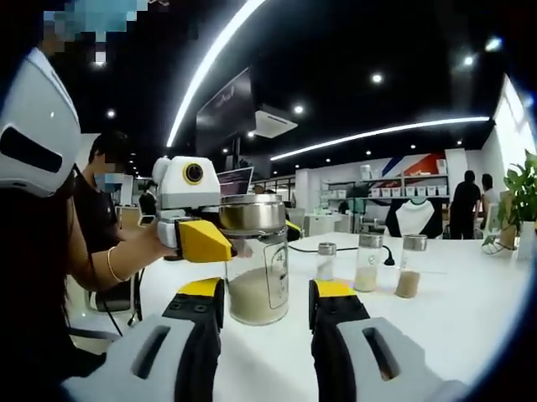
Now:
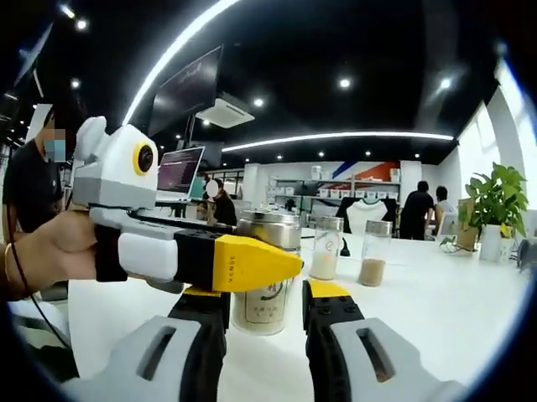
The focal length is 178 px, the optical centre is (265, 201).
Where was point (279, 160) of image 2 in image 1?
[328, 163]
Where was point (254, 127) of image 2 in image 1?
[298, 134]
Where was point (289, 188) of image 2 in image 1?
[341, 191]
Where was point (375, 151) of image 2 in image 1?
[419, 143]
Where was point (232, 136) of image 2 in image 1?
[278, 145]
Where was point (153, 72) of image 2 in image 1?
[188, 94]
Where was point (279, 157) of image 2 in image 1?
[328, 160]
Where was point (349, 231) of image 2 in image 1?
[399, 235]
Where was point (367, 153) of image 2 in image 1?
[413, 146]
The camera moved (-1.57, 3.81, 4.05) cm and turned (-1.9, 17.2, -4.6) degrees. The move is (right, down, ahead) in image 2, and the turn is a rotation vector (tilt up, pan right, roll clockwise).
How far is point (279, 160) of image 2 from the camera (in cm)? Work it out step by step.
Same point in image 1: (328, 163)
Lens distortion: small
Without the rotation = (328, 163) rotated by (1.9, -17.2, 4.6) degrees = (275, 162)
Disparity in x = 275 - 279 = -4 px, too small to triangulate
Estimated depth: about 574.1 cm
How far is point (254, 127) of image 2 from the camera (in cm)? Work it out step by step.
Same point in image 1: (298, 134)
Lens distortion: small
Without the rotation = (298, 134) rotated by (1.9, -17.2, 4.6) degrees = (250, 129)
Disparity in x = 250 - 254 = -4 px, too small to triangulate
Estimated depth: about 427.3 cm
